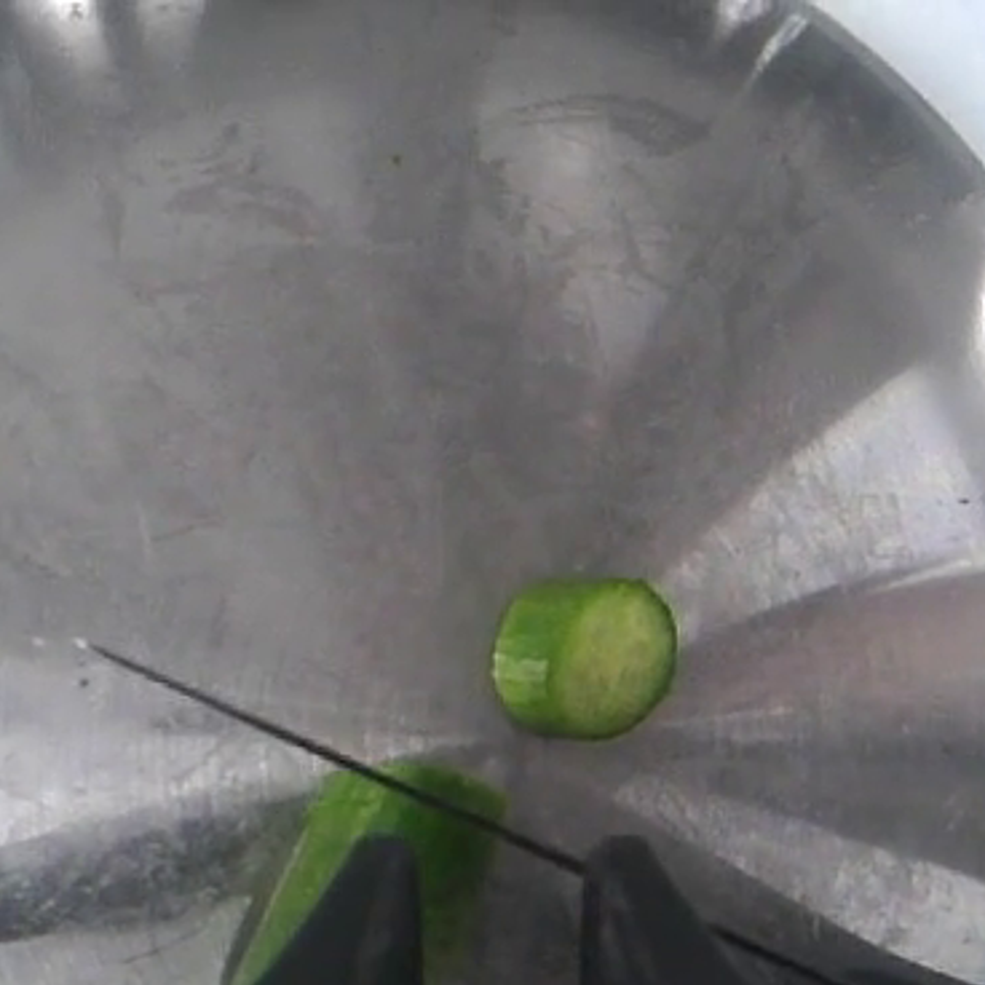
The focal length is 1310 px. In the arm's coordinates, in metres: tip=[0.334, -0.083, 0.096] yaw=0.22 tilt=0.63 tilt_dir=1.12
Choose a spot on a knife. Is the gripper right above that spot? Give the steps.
Knife: at (306, 742)
Going straight down, the gripper lands at: (319, 875)
Offset right in the image ≈ -0.002 m
Offset up in the image ≈ 0.017 m
Image right, in the arm's axes = (cos(yaw), sin(yaw)) = (cos(0.22), sin(0.22)) = (0.976, 0.218)
Image up, in the arm's axes = (-sin(yaw), cos(yaw)) = (-0.218, 0.976)
Move = offset right · image right + offset up · image up = -0.002 · (0.976, 0.218) + 0.017 · (-0.218, 0.976) = (-0.006, 0.016) m
Goal = tip + move = (0.334, -0.083) + (-0.006, 0.016) = (0.328, -0.067) m
Length of the move = √((-0.006)² + 0.016²) = 0.017 m
Lined up (within 0.02 m)? 0.017 < 0.02, so yes
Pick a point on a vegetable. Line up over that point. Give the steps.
Vegetable: at (584, 657)
Going straight down, the gripper lands at: (319, 875)
Offset right in the image ≈ 0.032 m
Offset up in the image ≈ 0.029 m
Image right, in the arm's axes = (cos(yaw), sin(yaw)) = (cos(0.22), sin(0.22)) = (0.976, 0.218)
Image up, in the arm's axes = (-sin(yaw), cos(yaw)) = (-0.218, 0.976)
Move = offset right · image right + offset up · image up = 0.032 · (0.976, 0.218) + 0.029 · (-0.218, 0.976) = (0.025, 0.035) m
Goal = tip + move = (0.334, -0.083) + (0.025, 0.035) = (0.359, -0.048) m
Length of the move = √(0.025² + 0.035²) = 0.043 m
Lined up before the move (within 0.02 m)? 0.043 ≥ 0.02, so no
